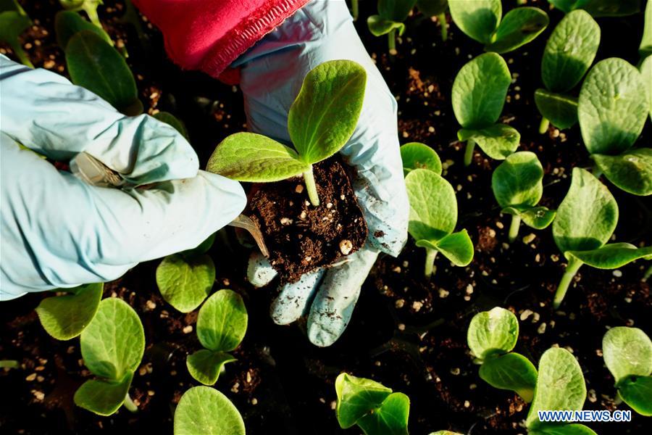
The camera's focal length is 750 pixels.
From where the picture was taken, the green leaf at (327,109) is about 34.2 centimeters away.
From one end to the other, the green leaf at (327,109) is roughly 5.1 centimeters.
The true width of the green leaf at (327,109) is 3.0 centimeters.
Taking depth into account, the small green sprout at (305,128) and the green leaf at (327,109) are 1.6 centimeters apart.
